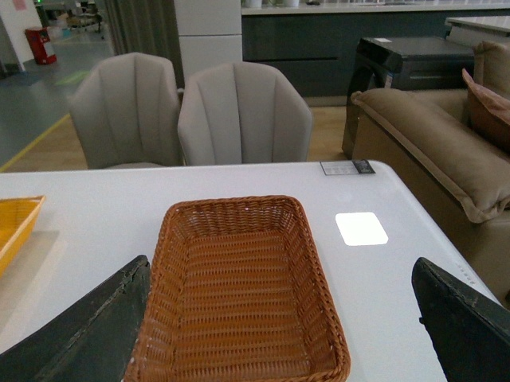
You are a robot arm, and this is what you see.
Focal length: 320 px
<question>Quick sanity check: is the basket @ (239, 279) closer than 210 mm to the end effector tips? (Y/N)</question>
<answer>N</answer>
